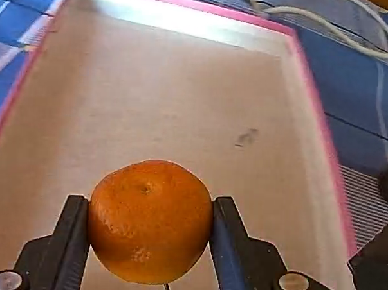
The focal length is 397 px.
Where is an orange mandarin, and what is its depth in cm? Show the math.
Location: (149, 220)
Endpoints: (88, 222), (211, 222)
Apparent span = 211 − 88 = 123 px
Actual span ≈ 3.6 cm
Distance = focal length × actual span / apparent span = 397 × 3.6 / 123 = 11.6 cm
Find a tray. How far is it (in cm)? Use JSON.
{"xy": [48, 66], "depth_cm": 25.2}
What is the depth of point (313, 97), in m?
0.260
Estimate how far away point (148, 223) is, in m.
0.106
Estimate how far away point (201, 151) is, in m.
0.241
